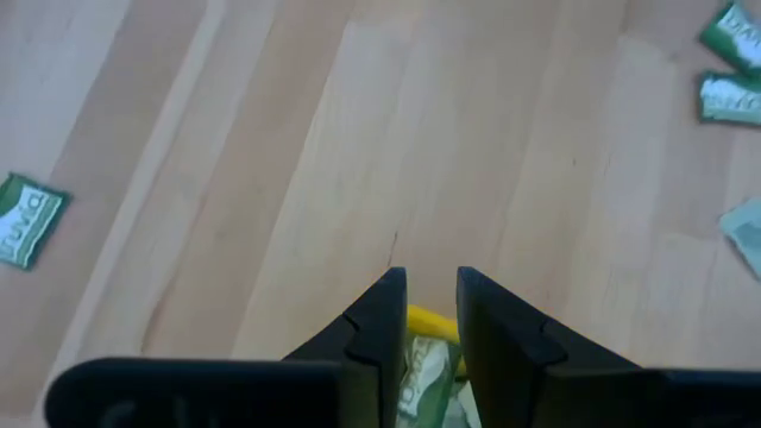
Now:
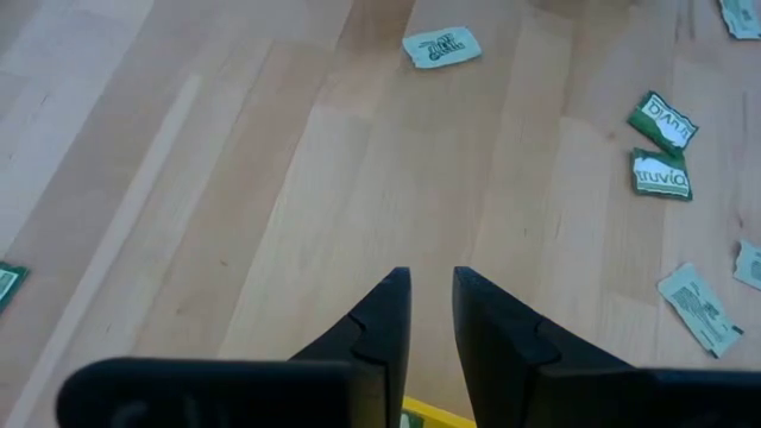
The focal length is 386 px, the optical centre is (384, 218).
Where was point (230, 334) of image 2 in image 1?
[268, 262]
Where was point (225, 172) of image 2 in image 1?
[256, 98]
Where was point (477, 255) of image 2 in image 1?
[521, 186]
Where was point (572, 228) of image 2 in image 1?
[626, 159]
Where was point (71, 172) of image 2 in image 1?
[102, 98]
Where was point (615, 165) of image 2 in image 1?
[679, 91]
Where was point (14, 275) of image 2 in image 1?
[59, 199]
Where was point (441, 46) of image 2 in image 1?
out of view
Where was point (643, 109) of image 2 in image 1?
[719, 24]
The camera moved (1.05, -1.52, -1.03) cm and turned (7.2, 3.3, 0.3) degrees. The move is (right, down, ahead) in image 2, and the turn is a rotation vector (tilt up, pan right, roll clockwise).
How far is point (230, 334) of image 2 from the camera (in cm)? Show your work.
Same point in image 1: (268, 262)
Lens distortion: small
Without the rotation = (268, 262) rotated by (-7.2, -3.3, -0.3) degrees = (241, 314)
Disparity in y = 314 - 334 = -20 px
Pixels from centre = 314 - 218 = 96 px
Depth = (focal length × move down - pixels from centre × move ahead) / disparity = (386 × (-1.52) - 96 × (-1.03)) / (-20) = (-586.72 - (-98.88)) / (-20) = -487.84 / (-20) = 24.4 cm
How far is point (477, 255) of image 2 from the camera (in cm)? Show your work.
Same point in image 1: (521, 186)
Lens distortion: small
Without the rotation = (521, 186) rotated by (-7.2, -3.3, -0.3) degrees = (496, 234)
Disparity in y = 234 - 255 = -21 px
Pixels from centre = 234 - 218 = 16 px
Depth = (focal length × move down - pixels from centre × move ahead) / disparity = (386 × (-1.52) - 16 × (-1.03)) / (-21) = (-586.72 - (-16.48)) / (-21) = -570.24 / (-21) = 27.2 cm
